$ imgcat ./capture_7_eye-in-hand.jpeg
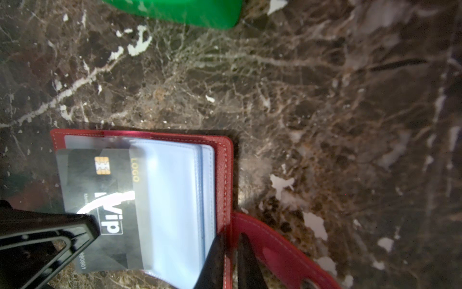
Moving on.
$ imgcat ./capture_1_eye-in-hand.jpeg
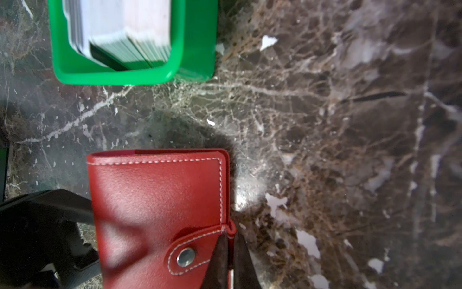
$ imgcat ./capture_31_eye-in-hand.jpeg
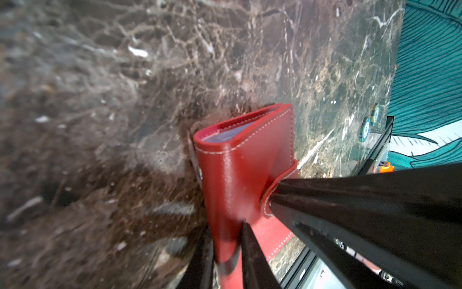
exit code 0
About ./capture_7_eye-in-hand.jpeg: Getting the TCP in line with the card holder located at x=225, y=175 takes 1 millimeter to the left and 36 millimeters up.
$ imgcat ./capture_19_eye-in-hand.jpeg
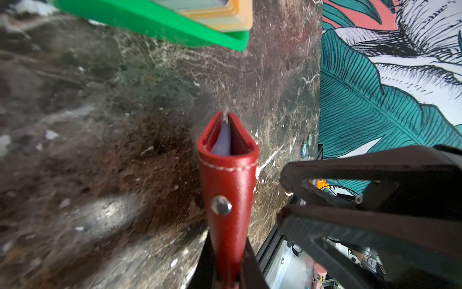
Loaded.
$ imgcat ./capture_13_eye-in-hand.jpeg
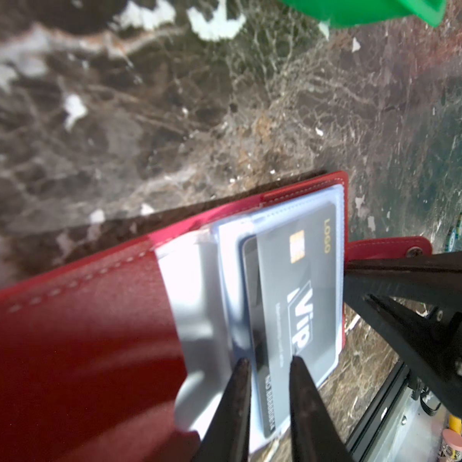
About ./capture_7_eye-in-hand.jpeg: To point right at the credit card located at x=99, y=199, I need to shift 86 millimeters to the left and 11 millimeters up.
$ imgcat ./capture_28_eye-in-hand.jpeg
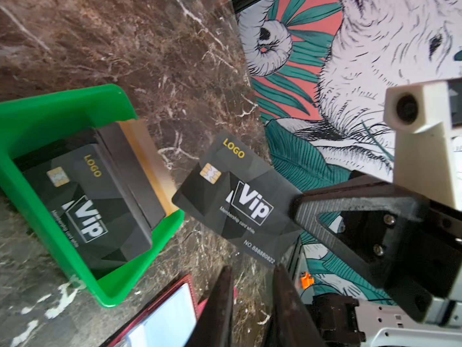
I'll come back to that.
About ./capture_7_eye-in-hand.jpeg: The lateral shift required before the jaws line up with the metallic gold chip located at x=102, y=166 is 81 millimeters to the left.
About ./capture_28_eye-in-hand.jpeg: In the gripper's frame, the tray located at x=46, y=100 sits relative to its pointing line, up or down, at 52 millimeters up.
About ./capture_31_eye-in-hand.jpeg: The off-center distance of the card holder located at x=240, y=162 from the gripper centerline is 7 millimeters to the right.
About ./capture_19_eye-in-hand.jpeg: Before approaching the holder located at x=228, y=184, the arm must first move 1 millimeter to the right and 52 millimeters up.
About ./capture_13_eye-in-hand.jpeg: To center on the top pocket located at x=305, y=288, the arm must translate right.
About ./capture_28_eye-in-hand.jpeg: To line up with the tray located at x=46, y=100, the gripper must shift left.
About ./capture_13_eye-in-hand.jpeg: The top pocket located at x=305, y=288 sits 112 millimeters from the camera.
